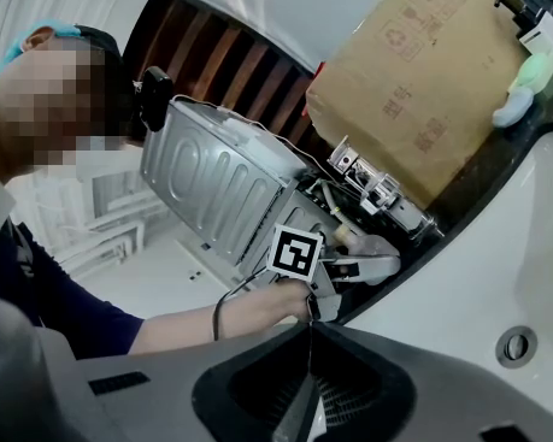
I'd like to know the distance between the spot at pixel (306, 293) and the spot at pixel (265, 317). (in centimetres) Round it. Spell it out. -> Seven centimetres.
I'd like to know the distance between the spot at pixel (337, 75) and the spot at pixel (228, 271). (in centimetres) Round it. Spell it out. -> Two hundred sixty centimetres.
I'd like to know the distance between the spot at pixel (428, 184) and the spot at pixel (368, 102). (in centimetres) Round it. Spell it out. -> Seventeen centimetres.
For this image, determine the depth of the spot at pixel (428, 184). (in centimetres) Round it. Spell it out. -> Twenty-four centimetres.
